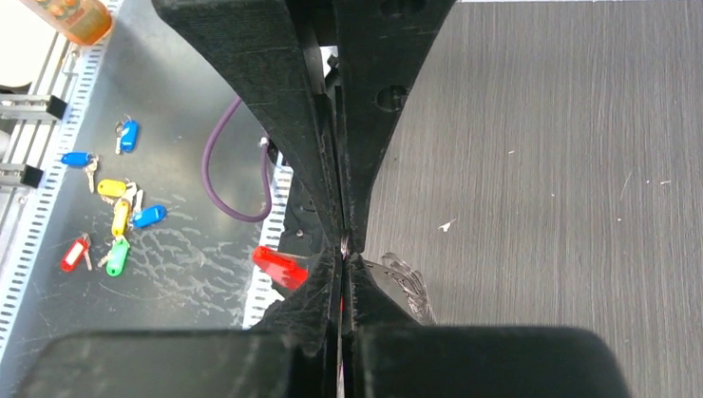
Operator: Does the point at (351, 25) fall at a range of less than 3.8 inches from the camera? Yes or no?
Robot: Yes
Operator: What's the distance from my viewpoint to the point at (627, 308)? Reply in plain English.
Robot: In this image, the depth of the point at (627, 308) is roughly 16.7 inches.
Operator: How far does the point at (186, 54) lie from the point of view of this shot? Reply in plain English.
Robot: The point at (186, 54) sits 25.0 inches from the camera.
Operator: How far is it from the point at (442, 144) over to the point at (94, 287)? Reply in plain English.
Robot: Straight-line distance, the point at (442, 144) to the point at (94, 287): 19.7 inches.
